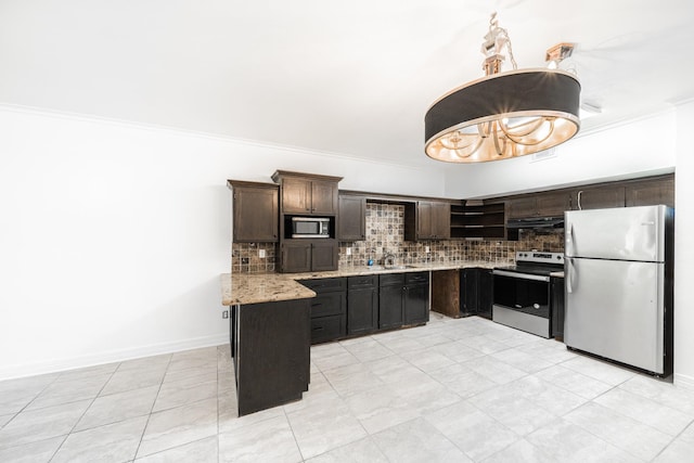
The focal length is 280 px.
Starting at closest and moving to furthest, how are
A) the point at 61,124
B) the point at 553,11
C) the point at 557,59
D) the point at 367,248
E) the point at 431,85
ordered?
the point at 553,11
the point at 557,59
the point at 431,85
the point at 61,124
the point at 367,248

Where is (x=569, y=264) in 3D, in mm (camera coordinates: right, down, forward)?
(2712, 396, 3426)

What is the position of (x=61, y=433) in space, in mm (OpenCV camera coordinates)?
(-2082, 1470, 2051)

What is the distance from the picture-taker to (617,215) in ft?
9.98

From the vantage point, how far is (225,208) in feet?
12.4

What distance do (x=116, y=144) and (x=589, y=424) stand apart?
5258 millimetres

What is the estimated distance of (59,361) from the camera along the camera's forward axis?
2990 millimetres

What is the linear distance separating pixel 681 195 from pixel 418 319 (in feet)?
10.5

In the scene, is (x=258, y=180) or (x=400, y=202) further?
(x=400, y=202)

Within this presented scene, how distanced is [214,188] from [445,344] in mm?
3667

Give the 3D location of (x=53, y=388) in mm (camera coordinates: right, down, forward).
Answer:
(-2742, 1470, 2631)

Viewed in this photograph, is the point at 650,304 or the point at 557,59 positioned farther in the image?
the point at 650,304

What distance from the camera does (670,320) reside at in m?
2.84

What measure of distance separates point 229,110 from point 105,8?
1347 mm

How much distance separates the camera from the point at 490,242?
5320 millimetres

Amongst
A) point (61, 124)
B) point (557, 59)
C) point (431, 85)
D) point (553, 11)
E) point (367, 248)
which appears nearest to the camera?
point (553, 11)

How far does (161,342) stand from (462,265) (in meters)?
4.59

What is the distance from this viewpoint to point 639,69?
2227 millimetres

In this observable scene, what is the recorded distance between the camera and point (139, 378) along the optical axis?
9.24 feet

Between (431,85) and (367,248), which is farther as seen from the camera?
(367,248)

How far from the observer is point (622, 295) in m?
2.99

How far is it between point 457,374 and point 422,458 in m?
1.25

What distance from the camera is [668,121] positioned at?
9.59 ft
